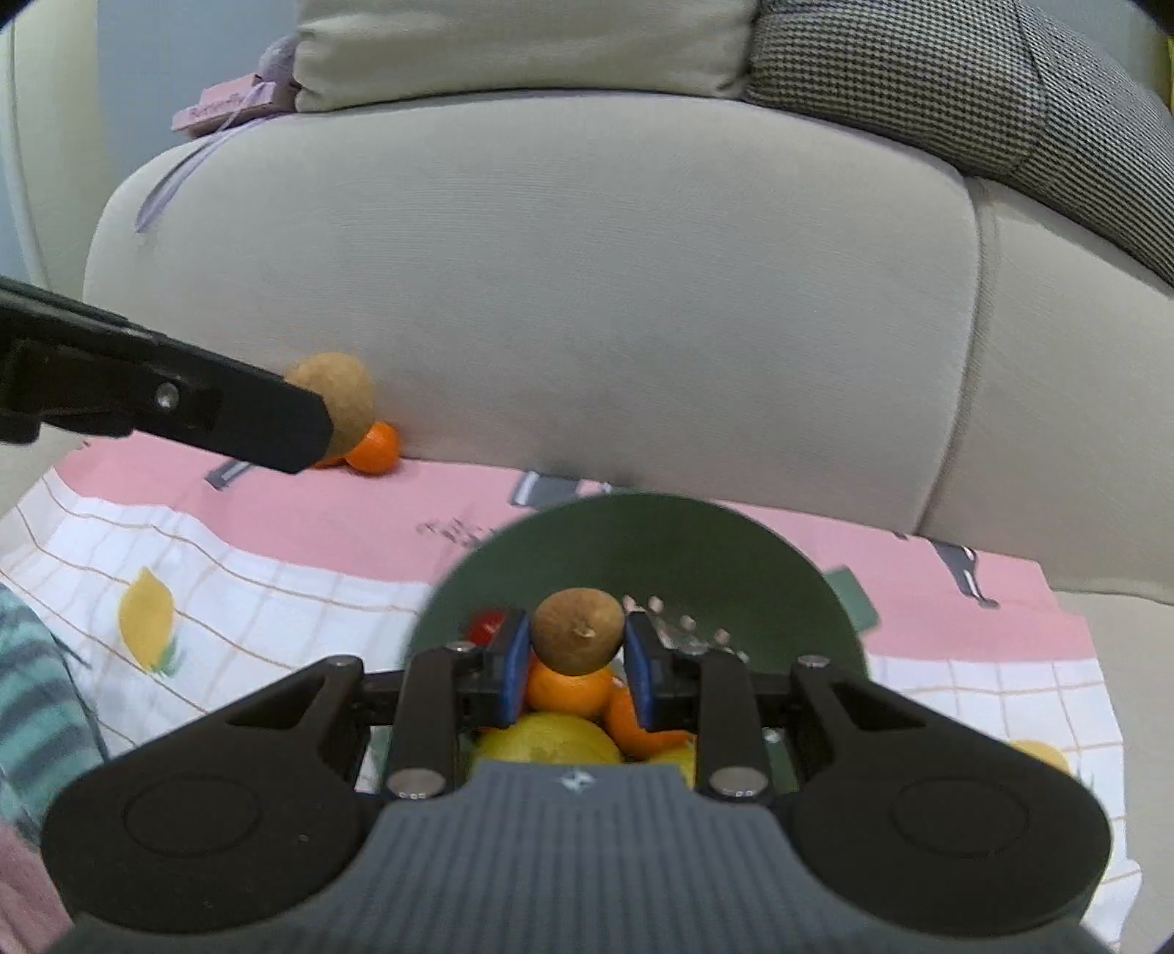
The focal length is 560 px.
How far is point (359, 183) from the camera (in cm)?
34.3
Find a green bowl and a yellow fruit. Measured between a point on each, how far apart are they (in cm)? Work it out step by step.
Green bowl: at (660, 544), depth ~ 26.1 cm
Yellow fruit: at (548, 742), depth ~ 21.1 cm
Offset in the image plane ~ 9.2 cm
Depth offset = 26.1 - 21.1 = 5.0 cm
Total distance = sqrt(offset in the image plane**2 + depth offset**2) = sqrt(9.2**2 + 5.0**2) = 10.5 cm
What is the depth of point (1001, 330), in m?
0.273
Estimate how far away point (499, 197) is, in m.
0.326
